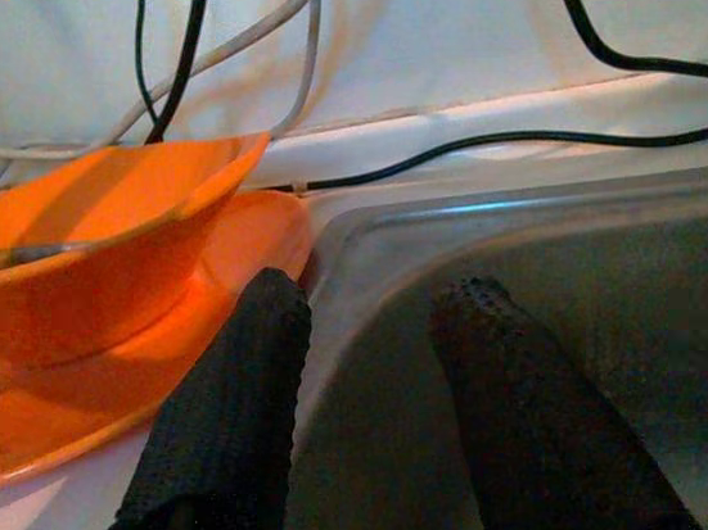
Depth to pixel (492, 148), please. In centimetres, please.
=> 32.2 centimetres
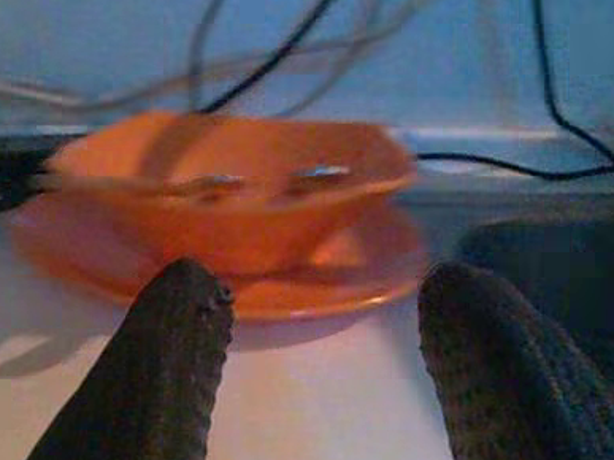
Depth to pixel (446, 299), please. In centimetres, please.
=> 9.2 centimetres
